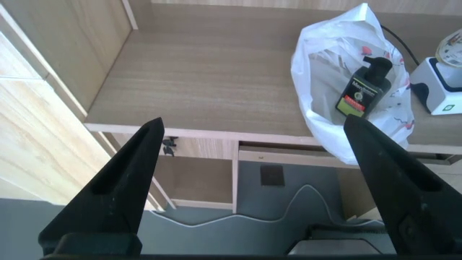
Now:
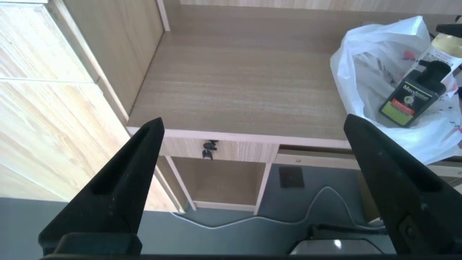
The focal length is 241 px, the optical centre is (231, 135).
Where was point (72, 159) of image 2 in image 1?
[39, 156]
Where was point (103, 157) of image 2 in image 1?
[69, 154]
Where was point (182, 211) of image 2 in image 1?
[162, 210]
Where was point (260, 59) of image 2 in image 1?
[224, 57]
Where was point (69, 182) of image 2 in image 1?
[41, 180]
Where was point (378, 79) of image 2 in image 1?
[338, 76]
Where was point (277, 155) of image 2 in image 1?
[239, 152]
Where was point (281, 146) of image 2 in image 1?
[240, 142]
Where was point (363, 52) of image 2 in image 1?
[324, 49]
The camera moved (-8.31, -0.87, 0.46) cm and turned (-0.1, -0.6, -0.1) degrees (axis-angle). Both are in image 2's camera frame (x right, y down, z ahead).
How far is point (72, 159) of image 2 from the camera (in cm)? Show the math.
In image 1: (39, 156)
Lens distortion: small
With the camera's turn undone = (39, 156) rotated by (0.1, 0.6, 0.1) degrees = (43, 155)
Shift in x = 43 - 72 = -29 px
Pixels from centre = 43 - 231 = -188 px
Depth = (focal length * move right - pixels from centre * move ahead) / shift = (241 * (-8.31) - (-188) * 0.46) / (-29) = (-2002.71 - (-86.48)) / (-29) = -1916.23 / (-29) = 66.1 cm
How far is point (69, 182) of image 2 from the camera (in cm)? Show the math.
In image 1: (41, 180)
Lens distortion: small
With the camera's turn undone = (41, 180) rotated by (0.1, 0.6, 0.1) degrees = (45, 179)
Shift in x = 45 - 69 = -24 px
Pixels from centre = 45 - 231 = -186 px
Depth = (focal length * move right - pixels from centre * move ahead) / shift = (241 * (-8.31) - (-186) * 0.46) / (-24) = (-2002.71 - (-85.56)) / (-24) = -1917.15 / (-24) = 79.9 cm
